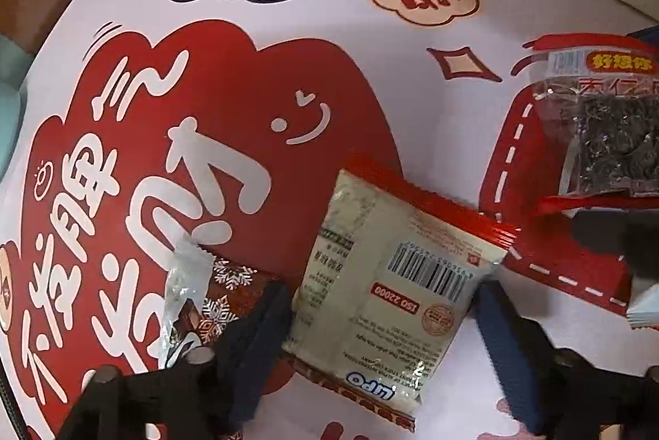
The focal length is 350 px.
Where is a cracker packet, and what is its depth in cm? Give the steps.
Location: (398, 261)
Edge pixels: (310, 254), (457, 328)
Apparent span = sqrt((457 - 310)^2 + (328 - 254)^2) = 165 px
Real span: about 6.0 cm
Distance from the camera = focal length * real span / apparent span = 350 * 6.0 / 165 = 12.7 cm
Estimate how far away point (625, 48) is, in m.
0.11
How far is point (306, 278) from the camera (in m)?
0.12
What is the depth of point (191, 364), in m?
0.07
